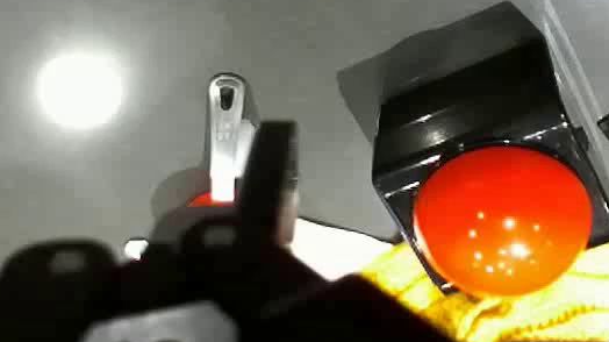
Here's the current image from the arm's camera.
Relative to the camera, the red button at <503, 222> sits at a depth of 42 cm.
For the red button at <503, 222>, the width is 9 cm.
